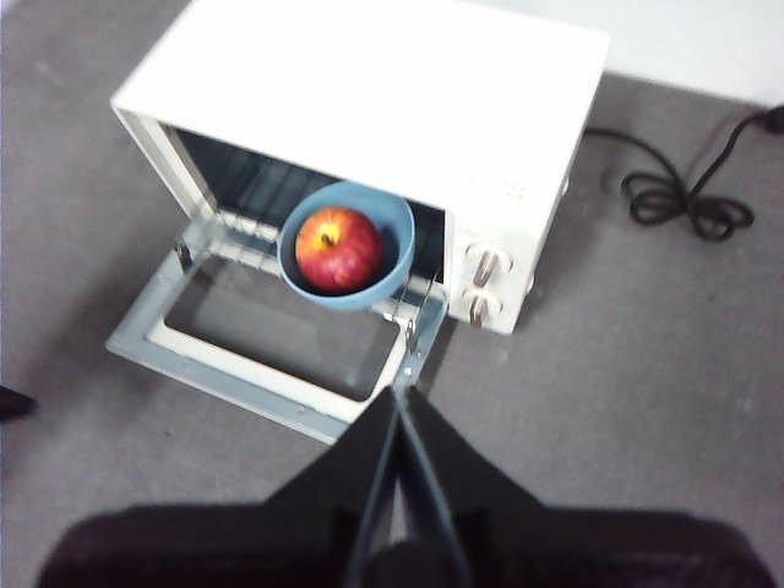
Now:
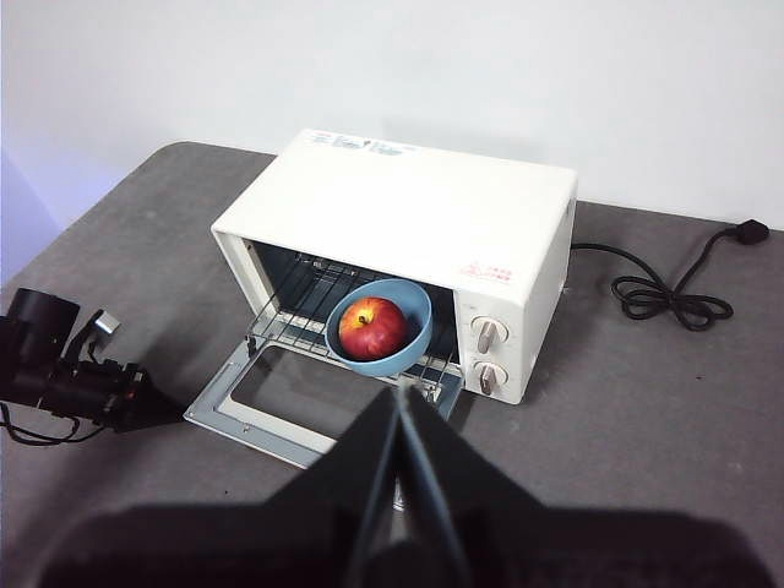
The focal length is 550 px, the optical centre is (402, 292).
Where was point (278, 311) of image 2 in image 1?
[216, 210]
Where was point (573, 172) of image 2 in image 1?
[607, 41]
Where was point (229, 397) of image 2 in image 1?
[162, 323]
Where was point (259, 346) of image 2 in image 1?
[194, 256]
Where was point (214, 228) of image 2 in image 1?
[118, 106]
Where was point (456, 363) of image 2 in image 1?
[439, 282]
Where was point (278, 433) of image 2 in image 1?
[226, 364]
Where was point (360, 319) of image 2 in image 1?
[323, 238]
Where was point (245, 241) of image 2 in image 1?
[163, 126]
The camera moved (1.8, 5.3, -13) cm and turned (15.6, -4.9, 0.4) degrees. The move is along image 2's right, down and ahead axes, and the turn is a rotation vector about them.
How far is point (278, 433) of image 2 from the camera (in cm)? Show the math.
In image 1: (226, 364)
Lens distortion: small
Corrected for the turn = (226, 364) rotated by (-15.6, 4.9, -0.4) degrees = (267, 523)
Disparity in y = 523 − 433 = 90 px
Pixels from centre = 523 − 292 = 231 px
Depth = (focal length × move down − pixels from centre × move ahead) ÷ disparity = (550 × 5.3 − 231 × (-13)) ÷ 90 = (2915 − (-3003)) ÷ 90 = 5918 ÷ 90 = 65.8 cm
